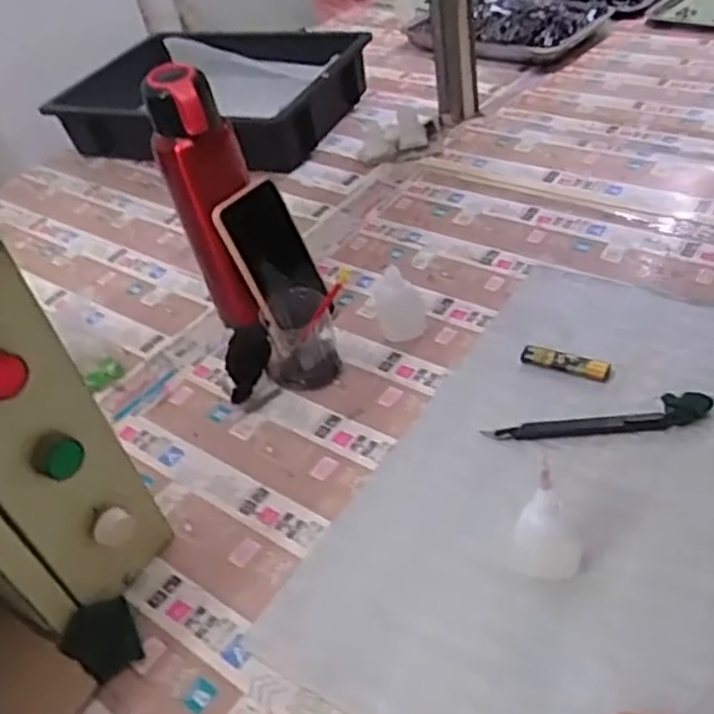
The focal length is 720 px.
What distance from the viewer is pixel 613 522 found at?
1.678 ft

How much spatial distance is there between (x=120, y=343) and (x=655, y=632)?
1.952ft

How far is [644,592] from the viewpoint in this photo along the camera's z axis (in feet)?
1.55

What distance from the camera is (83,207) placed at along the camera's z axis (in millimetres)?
1041

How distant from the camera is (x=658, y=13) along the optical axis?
4.084 feet

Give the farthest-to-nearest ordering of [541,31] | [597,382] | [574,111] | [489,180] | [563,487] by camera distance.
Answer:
[541,31], [574,111], [489,180], [597,382], [563,487]

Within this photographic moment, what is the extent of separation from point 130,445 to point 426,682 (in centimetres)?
35.6

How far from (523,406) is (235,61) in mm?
863

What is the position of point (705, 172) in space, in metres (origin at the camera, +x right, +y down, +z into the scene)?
(0.415, -0.219, 0.821)

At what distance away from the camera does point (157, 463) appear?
65.5cm

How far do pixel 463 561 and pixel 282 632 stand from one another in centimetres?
13.6

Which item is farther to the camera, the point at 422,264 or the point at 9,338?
the point at 422,264

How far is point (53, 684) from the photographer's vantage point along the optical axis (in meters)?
0.50

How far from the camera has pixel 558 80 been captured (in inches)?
43.79

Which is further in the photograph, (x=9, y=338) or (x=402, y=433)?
(x=402, y=433)

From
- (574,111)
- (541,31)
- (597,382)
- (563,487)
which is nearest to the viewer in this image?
(563,487)

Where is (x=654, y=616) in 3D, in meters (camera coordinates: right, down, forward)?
(0.195, 0.170, 0.460)

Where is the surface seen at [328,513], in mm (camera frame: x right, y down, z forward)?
(-22, 124, 574)

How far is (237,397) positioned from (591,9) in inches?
38.15

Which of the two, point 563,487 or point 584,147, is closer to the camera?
point 563,487

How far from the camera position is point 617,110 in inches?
39.61

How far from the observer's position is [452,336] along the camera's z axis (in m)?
0.70

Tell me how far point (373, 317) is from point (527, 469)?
0.832ft
